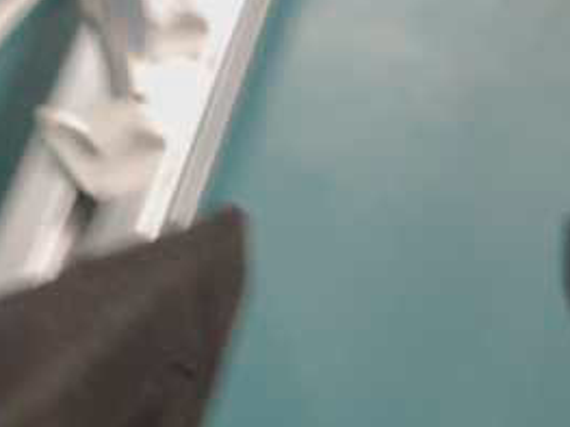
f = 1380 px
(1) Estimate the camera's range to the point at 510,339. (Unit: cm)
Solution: Estimated at 29.8 centimetres.
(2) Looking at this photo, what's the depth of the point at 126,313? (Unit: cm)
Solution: Looks like 11.7 centimetres.
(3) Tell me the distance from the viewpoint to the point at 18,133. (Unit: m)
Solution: 0.327 metres from the camera.
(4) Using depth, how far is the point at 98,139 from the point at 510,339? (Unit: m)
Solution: 0.098 metres or so.
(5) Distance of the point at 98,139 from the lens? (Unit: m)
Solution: Maybe 0.283 metres.
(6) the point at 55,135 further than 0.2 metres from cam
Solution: yep
